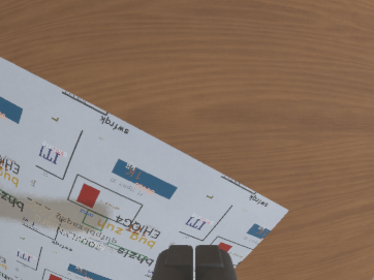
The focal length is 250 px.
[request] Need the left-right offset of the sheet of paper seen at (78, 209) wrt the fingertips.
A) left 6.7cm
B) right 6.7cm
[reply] A) left 6.7cm
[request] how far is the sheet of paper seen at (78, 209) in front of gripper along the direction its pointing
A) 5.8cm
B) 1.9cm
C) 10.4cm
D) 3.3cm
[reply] D) 3.3cm
